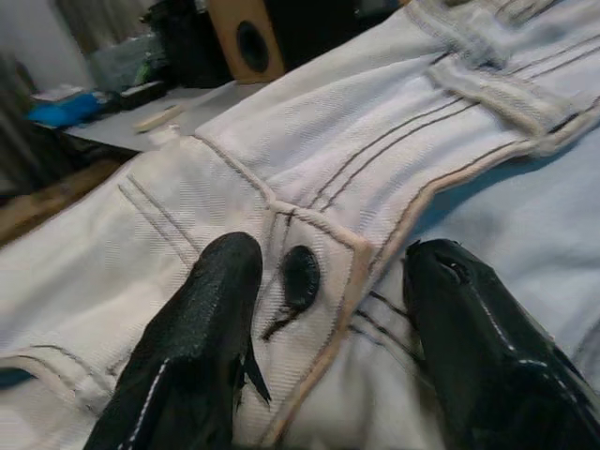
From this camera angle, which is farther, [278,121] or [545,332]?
[278,121]

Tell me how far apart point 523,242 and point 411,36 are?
3.53 inches

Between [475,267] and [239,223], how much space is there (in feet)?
0.236

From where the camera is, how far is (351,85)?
0.137 metres

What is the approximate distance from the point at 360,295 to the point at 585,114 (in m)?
0.079

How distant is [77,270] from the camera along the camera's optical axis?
0.126 meters

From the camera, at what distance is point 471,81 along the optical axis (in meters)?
0.122

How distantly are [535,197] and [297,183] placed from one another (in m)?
0.066

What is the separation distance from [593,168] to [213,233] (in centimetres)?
11.1

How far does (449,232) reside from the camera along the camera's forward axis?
10.0 cm

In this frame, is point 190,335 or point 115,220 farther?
point 115,220

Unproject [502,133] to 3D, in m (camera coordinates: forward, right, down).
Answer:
(0.105, 0.056, -0.026)

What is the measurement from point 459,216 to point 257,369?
0.066 metres

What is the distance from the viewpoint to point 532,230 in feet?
0.307

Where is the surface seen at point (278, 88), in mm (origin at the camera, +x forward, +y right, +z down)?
(153, -9, -56)

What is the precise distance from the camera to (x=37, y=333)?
0.372 ft

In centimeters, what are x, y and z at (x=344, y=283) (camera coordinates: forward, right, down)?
(9.2, 1.1, 1.4)

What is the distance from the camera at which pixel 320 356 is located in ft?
0.292

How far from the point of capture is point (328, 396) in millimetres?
86

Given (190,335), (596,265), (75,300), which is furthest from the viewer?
(75,300)

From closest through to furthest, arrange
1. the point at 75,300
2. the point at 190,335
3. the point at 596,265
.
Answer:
the point at 190,335 → the point at 596,265 → the point at 75,300

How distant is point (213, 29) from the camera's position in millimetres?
918

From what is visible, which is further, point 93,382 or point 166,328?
point 93,382
